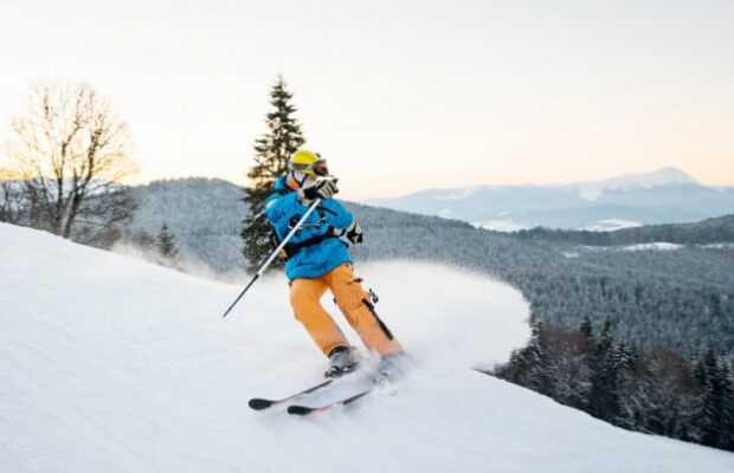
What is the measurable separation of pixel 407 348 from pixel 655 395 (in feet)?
177

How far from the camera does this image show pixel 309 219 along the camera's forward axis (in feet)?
18.2

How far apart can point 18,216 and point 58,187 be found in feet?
8.78

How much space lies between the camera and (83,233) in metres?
31.7

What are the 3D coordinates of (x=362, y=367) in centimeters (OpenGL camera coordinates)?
(-4, -125, -487)

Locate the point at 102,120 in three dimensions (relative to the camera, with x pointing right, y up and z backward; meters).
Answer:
(-16.34, 7.20, -31.53)

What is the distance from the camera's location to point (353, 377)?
4.73m

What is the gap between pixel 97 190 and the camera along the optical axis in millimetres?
30781

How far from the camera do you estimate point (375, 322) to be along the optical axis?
5125 mm

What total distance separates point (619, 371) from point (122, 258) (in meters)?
51.9

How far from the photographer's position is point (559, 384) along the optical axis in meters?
50.6

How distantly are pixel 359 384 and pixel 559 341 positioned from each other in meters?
57.9

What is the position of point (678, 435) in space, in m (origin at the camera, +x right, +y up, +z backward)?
(28.68, -18.34, -46.94)

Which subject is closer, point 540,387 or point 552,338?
point 540,387

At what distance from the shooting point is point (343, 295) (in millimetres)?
5277

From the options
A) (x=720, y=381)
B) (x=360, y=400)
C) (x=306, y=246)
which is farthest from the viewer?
(x=720, y=381)

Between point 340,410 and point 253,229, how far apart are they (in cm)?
1893

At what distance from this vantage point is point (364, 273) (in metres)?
9.69

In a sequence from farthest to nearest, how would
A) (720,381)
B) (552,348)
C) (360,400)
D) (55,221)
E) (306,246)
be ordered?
(552,348), (720,381), (55,221), (306,246), (360,400)

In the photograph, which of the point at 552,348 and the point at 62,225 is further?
the point at 552,348

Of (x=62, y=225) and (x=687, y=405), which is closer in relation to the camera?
(x=62, y=225)

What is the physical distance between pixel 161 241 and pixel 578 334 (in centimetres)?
4352

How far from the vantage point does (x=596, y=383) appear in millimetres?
49688
